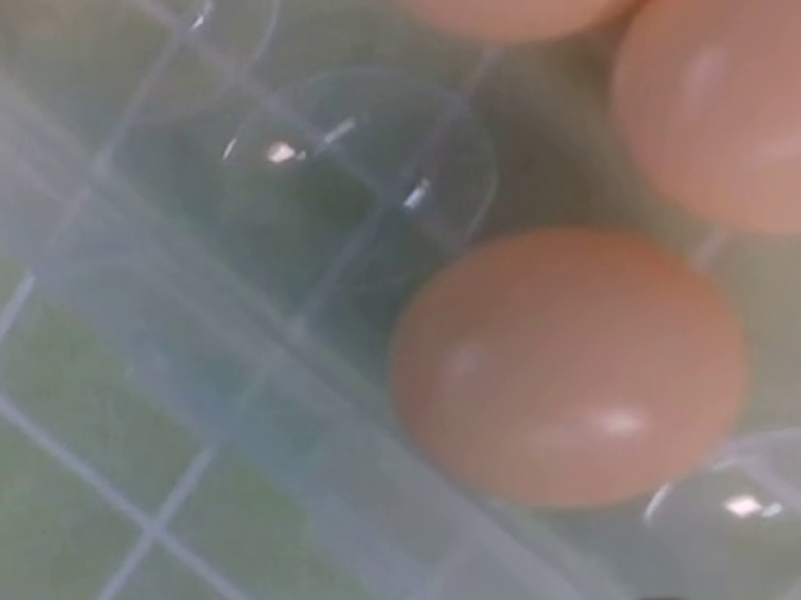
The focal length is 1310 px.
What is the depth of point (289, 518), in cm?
25.5
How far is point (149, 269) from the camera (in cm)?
25.5
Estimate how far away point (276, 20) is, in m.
0.24
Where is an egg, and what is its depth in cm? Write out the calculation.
Position in the image: (570, 367)
Endpoints: (391, 367), (745, 367)
Size in the image = 745 - 391 = 354 px
Actual size ≈ 5.2 cm
Distance from the camera = focal length · actual size / size in the image = 1310 · 5.2 / 354 = 19.2 cm
